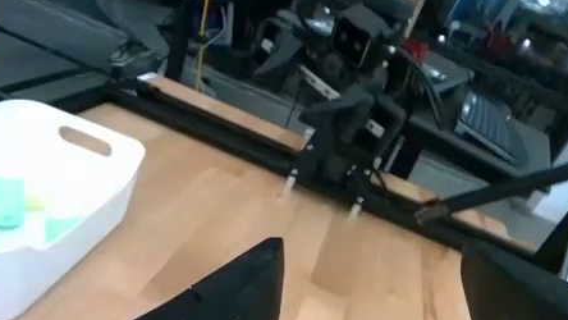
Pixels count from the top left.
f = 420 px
<question>I'm trying to tell which is farther from the camera, point column 225, row 204 or point column 28, row 224.</question>
<answer>It's point column 225, row 204.</answer>
<question>I'd like the distance from the camera to point column 436, row 156.</question>
<answer>About 96.3cm.</answer>
<question>Is point column 30, row 49 or point column 134, row 133 the nearer one?</question>
<answer>Point column 134, row 133 is nearer.</answer>
<question>Give me the direct distance from point column 436, row 156 to point column 161, row 59.</question>
<answer>About 187.3cm apart.</answer>
<question>Tell me how far into the scene point column 161, row 59 sits, measured from the camera.</question>
<answer>Close to 243.0cm.</answer>
<question>Give me the range from the camera to point column 177, row 50.</question>
<answer>It's about 217.1cm away.</answer>
